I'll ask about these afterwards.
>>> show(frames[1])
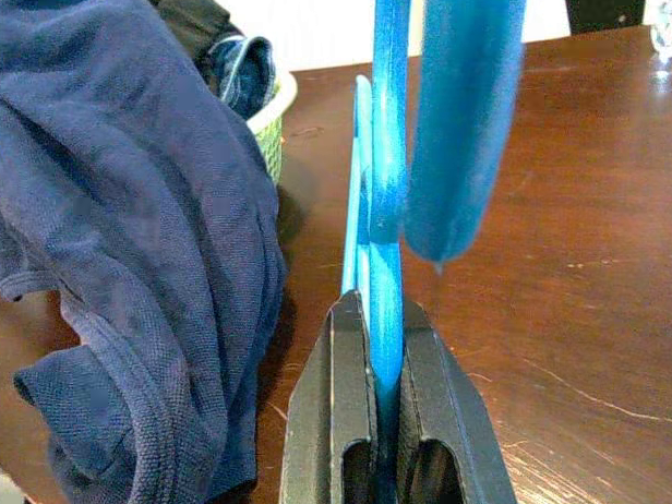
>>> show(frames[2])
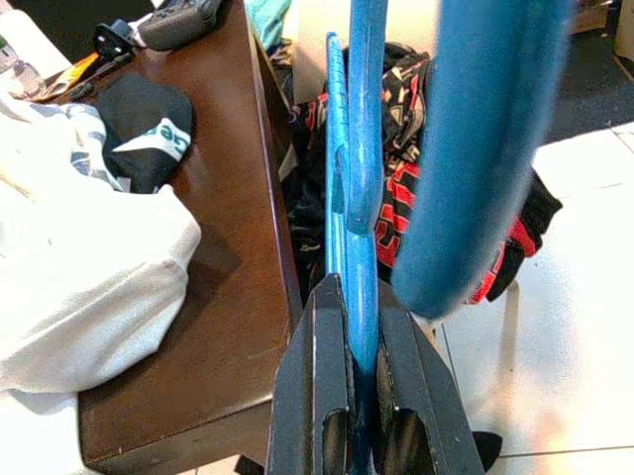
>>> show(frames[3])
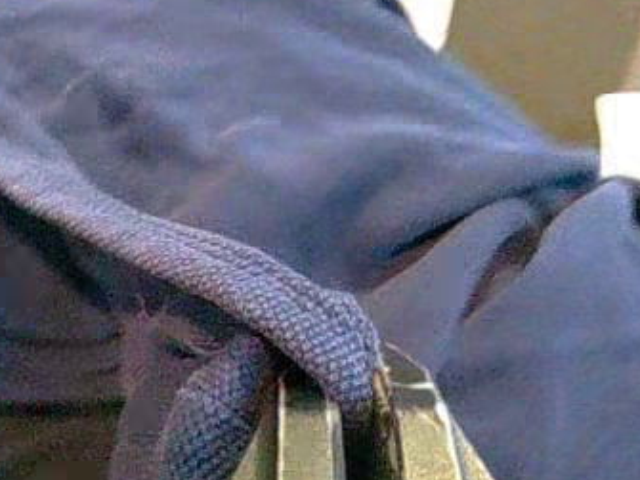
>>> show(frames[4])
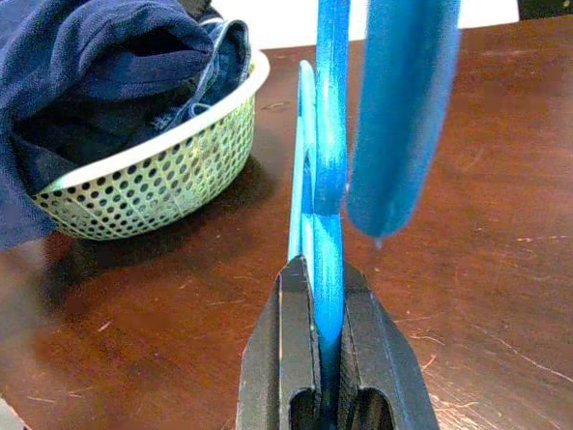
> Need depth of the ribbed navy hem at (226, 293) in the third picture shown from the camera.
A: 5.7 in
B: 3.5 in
B
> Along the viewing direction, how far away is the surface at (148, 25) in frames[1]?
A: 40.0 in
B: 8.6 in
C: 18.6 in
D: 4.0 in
B
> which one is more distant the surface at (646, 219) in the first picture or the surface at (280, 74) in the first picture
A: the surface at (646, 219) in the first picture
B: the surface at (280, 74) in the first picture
B
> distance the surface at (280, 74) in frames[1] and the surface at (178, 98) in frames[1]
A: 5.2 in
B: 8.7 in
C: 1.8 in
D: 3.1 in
A
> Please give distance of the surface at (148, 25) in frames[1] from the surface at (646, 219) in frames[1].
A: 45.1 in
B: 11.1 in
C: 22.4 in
B
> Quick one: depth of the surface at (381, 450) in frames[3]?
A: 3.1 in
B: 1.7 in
A
